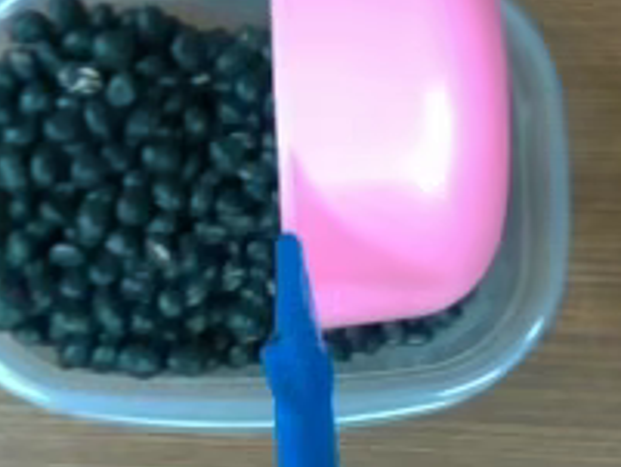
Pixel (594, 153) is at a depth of 33.1 centimeters.
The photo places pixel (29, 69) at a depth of 25.3 centimeters.
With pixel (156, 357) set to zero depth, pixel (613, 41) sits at 8.1 centimeters.
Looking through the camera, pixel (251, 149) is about 27.5 centimeters away.
